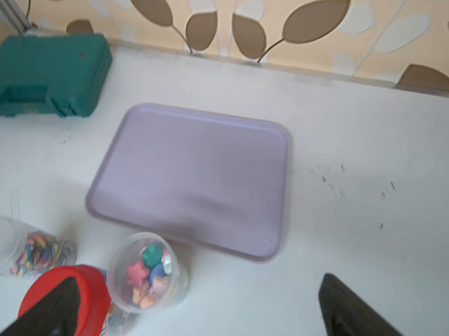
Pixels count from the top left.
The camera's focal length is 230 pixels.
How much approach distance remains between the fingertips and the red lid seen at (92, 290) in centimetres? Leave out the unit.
7.9

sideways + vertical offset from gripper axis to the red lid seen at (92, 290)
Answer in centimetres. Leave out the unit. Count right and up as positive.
-9.5, -11.0

